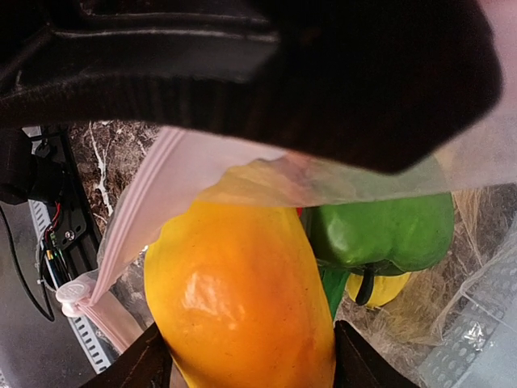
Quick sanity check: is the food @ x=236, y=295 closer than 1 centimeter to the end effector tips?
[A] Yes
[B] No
[B] No
